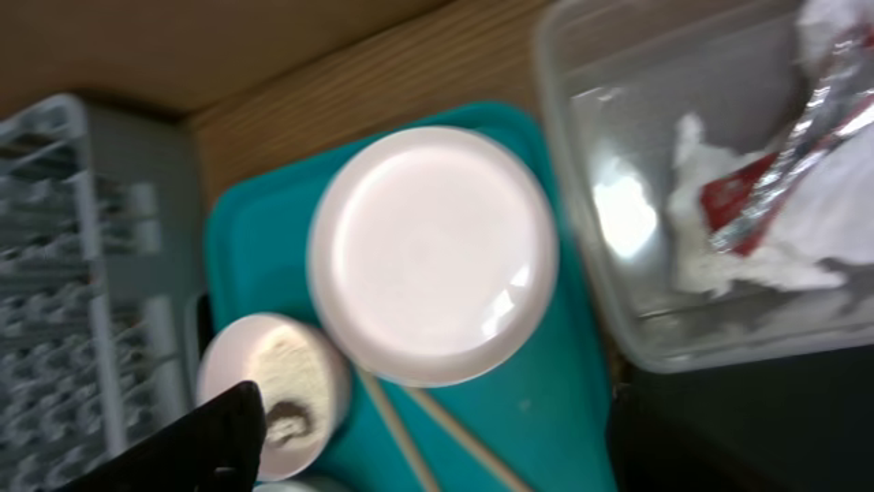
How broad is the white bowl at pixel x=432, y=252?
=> About 18.8 centimeters
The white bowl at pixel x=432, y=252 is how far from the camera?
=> About 33.5 centimeters
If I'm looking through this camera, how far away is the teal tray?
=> About 30.7 centimeters
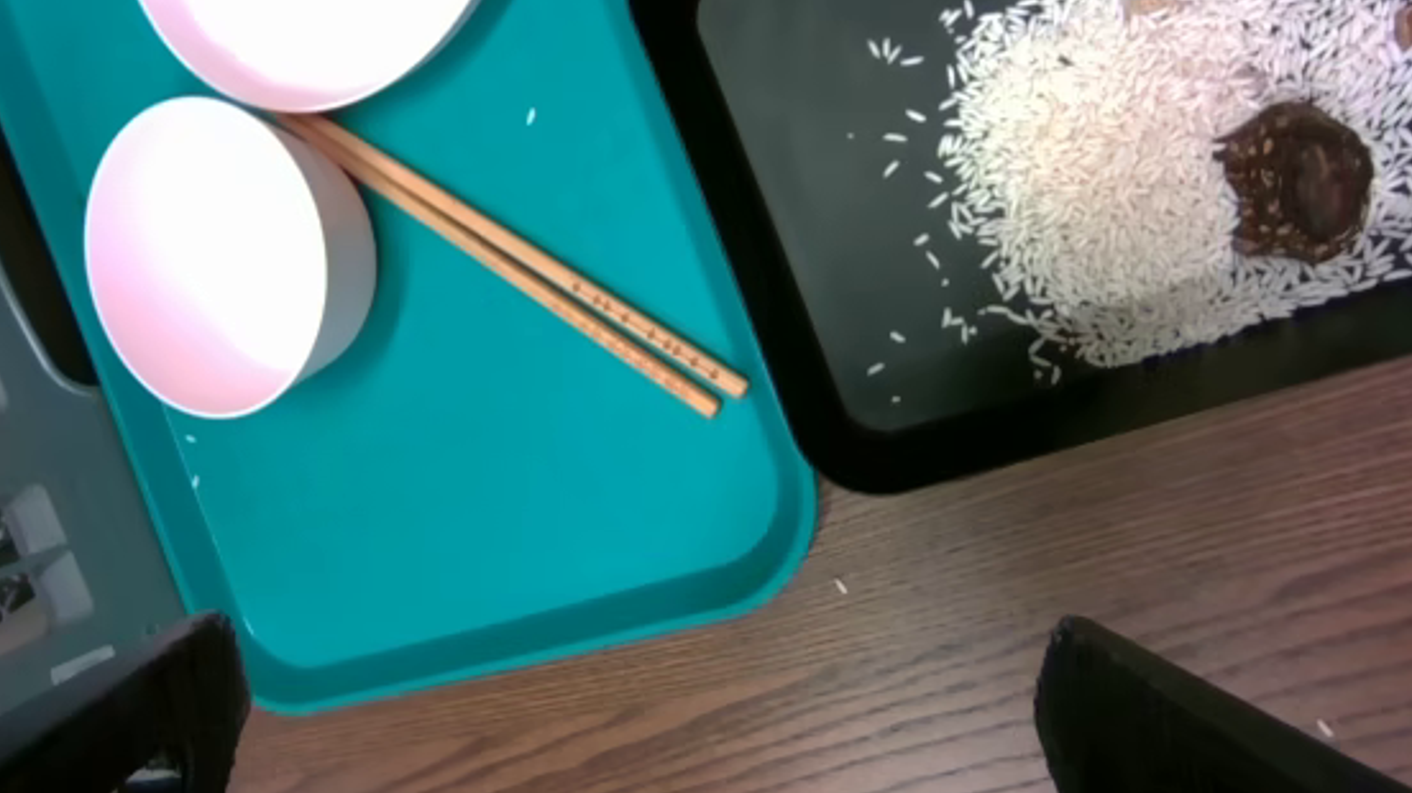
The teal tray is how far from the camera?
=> About 34.0 centimeters
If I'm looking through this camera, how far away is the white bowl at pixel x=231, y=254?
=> About 34.3 centimeters
